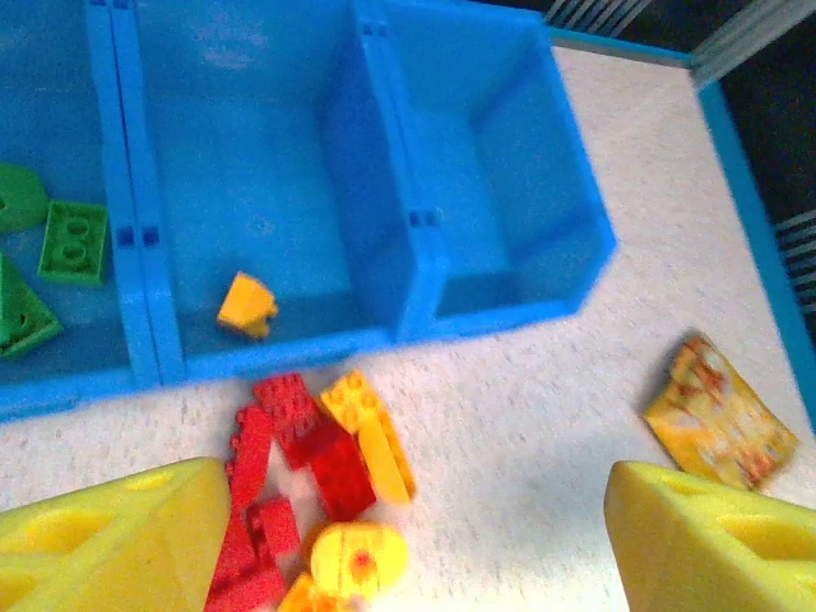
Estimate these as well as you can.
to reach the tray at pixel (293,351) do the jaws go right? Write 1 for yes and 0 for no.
0
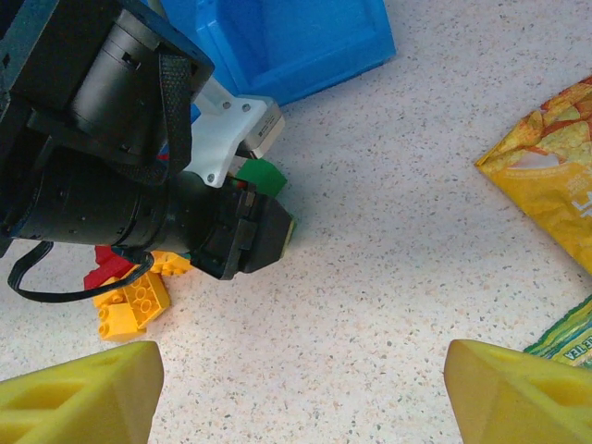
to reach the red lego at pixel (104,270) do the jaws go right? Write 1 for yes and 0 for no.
0
